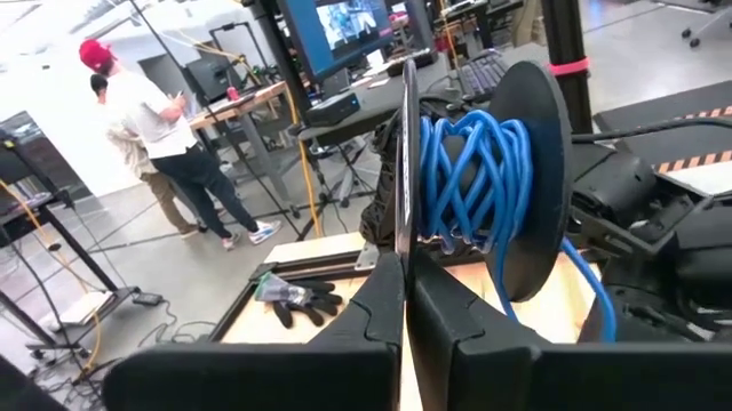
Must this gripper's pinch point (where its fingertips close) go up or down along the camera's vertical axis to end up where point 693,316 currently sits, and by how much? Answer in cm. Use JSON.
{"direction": "down", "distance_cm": 5.2}

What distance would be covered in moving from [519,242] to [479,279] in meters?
0.588

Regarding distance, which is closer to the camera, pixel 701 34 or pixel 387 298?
pixel 387 298

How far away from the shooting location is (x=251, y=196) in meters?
3.629

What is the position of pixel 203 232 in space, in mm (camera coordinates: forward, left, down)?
(3428, 1540, 218)

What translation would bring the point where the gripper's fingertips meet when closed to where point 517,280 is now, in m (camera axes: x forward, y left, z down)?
(0.006, -0.036, 0.003)

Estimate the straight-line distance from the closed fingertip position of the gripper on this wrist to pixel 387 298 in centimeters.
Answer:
3.5

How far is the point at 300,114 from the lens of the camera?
44.22 inches

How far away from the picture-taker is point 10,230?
2.167 meters

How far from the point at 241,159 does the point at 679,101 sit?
327.3 cm

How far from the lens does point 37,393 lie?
1.557 metres

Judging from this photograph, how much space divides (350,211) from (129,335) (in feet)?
5.367

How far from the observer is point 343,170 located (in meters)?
3.285

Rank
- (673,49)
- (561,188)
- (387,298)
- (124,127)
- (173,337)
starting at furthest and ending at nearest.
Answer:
(673,49), (124,127), (173,337), (561,188), (387,298)

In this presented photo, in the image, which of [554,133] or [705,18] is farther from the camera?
[705,18]

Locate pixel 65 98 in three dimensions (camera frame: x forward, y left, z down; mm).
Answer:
(4770, 3952, -1439)

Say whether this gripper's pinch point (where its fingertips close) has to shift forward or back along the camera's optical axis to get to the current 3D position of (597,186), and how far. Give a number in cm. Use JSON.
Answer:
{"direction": "forward", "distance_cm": 16.7}

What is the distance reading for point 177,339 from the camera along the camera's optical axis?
2114 mm

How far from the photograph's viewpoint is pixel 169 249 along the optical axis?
3.351 meters

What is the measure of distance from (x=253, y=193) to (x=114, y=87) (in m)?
1.499

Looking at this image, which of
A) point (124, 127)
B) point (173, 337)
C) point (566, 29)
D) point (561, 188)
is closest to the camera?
point (561, 188)

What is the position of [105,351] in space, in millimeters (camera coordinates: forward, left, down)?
(2286, 1643, 890)

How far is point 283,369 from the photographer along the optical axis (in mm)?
34

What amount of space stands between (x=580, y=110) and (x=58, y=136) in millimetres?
6271

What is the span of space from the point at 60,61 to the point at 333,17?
5.443 meters

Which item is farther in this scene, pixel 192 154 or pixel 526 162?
pixel 192 154

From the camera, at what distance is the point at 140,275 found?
10.088 feet
